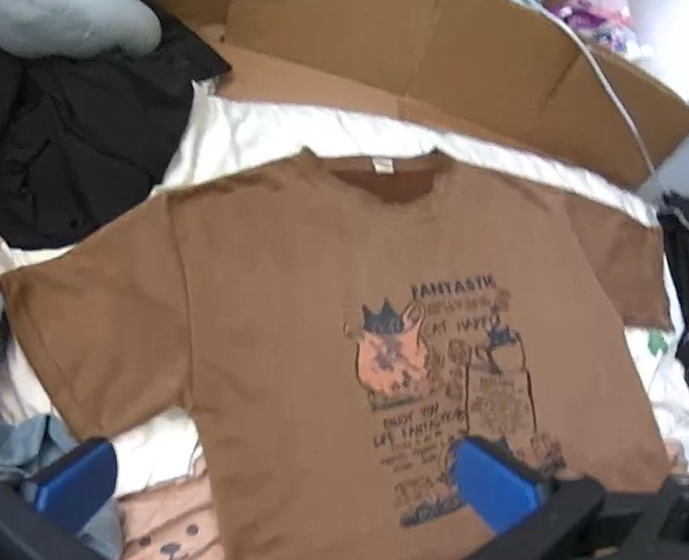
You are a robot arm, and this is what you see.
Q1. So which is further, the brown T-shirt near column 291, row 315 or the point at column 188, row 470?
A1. the brown T-shirt near column 291, row 315

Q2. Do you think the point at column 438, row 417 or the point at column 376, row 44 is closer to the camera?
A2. the point at column 438, row 417

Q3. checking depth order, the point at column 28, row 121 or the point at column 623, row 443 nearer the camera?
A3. the point at column 28, row 121

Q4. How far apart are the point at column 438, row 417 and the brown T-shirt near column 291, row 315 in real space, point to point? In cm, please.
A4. 17.8 centimeters

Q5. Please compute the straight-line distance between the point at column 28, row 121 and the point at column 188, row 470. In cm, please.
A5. 39.4 centimeters

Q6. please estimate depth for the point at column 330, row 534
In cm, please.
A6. 42.1 centimeters

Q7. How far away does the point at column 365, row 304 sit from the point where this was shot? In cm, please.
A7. 55.0 centimeters

